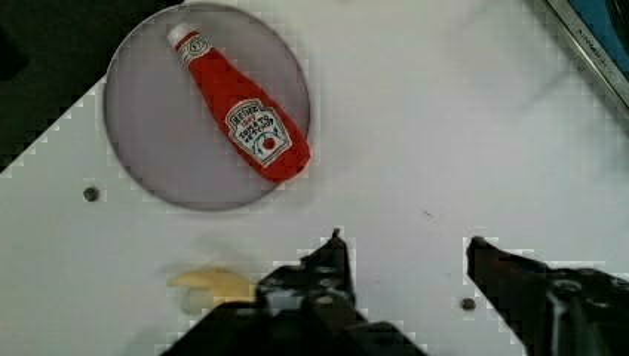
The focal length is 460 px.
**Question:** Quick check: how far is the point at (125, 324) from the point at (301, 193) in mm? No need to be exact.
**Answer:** 259 mm

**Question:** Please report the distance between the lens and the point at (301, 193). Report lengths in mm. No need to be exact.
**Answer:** 550 mm

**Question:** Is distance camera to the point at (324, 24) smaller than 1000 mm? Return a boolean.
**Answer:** true

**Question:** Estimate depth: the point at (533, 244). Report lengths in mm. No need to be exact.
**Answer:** 553 mm

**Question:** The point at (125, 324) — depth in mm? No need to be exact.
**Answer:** 544 mm

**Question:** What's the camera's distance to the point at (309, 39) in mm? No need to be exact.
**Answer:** 554 mm

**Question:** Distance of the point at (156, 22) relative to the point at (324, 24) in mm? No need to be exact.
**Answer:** 192 mm

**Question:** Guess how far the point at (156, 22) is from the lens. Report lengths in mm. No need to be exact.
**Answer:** 514 mm

